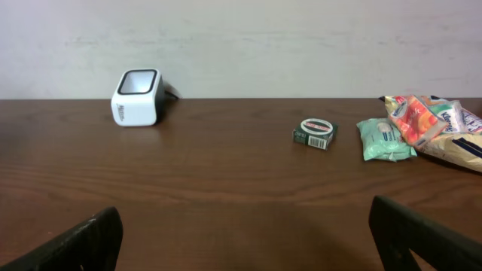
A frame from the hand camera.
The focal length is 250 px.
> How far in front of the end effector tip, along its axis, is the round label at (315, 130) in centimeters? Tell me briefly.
Still 32.5 centimetres.
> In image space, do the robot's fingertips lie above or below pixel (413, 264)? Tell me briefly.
In the image, the robot's fingertips are above pixel (413, 264).
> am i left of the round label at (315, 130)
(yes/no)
yes
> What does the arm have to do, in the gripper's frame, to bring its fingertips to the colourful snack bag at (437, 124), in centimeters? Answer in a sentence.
Move the gripper 28.1 centimetres to the right, 5.9 centimetres down and 25.0 centimetres forward.
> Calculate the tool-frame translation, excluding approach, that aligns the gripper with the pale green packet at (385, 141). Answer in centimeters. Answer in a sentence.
The gripper should go 23.0 centimetres to the right and 9.7 centimetres down.
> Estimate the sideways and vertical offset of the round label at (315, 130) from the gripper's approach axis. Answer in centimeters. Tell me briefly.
You'd move 13.4 centimetres to the right and 10.2 centimetres down.
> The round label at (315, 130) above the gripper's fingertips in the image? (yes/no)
Yes.
